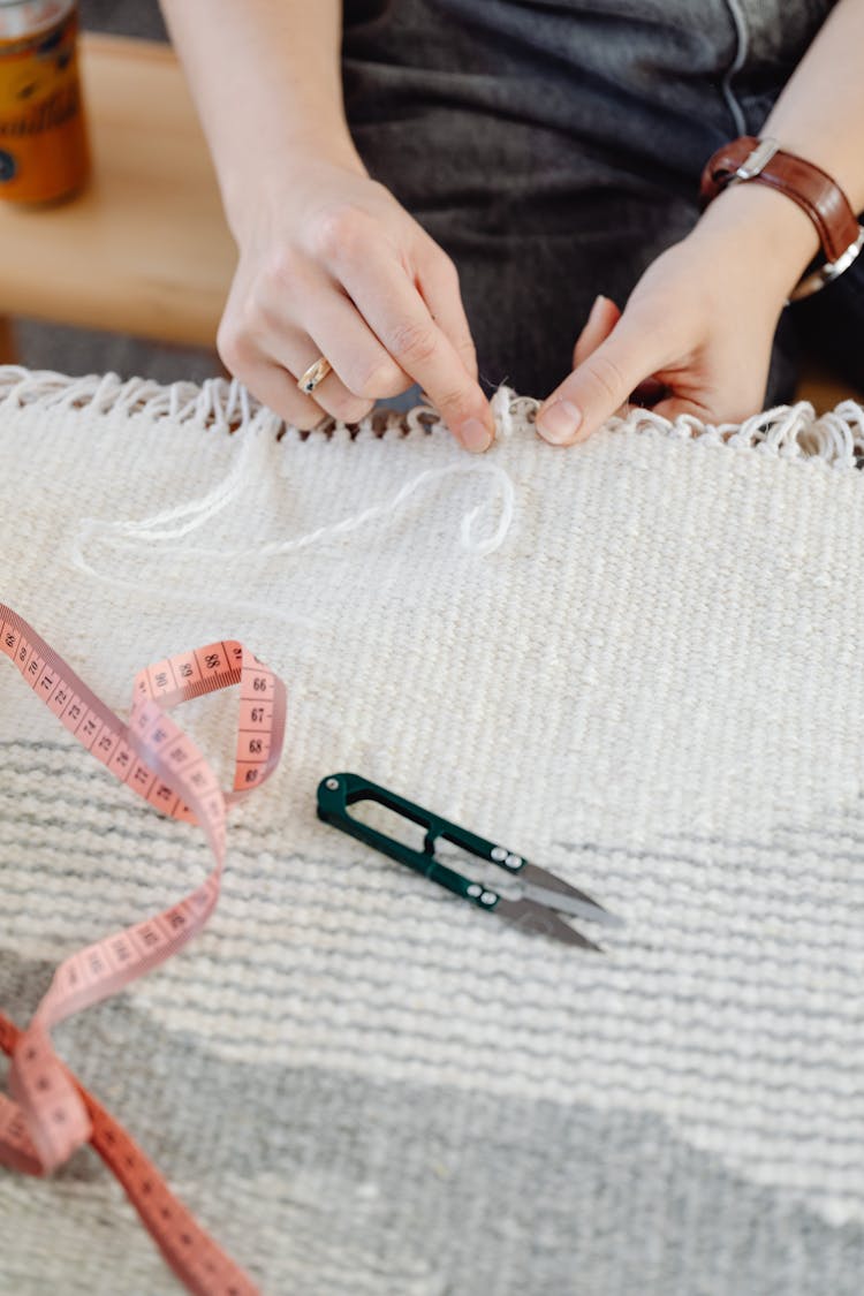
(1) How long do you think the green thread snips is? Tell me briefly.
Solution: I make the green thread snips about 3.9 in.
